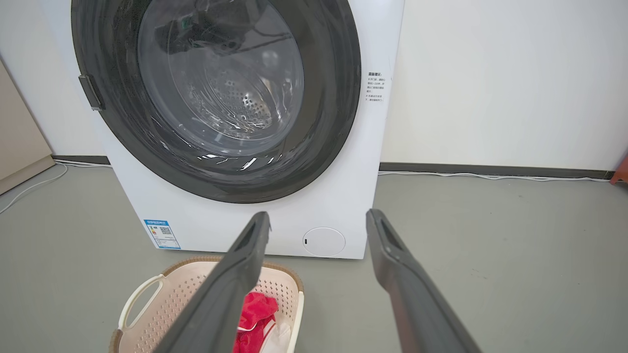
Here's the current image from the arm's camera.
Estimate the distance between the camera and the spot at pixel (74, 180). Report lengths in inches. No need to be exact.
About 45 inches.
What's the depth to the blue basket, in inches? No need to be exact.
I can't tell, because I don't see any blue basket.
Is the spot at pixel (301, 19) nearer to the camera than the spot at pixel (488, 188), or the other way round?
The spot at pixel (301, 19).
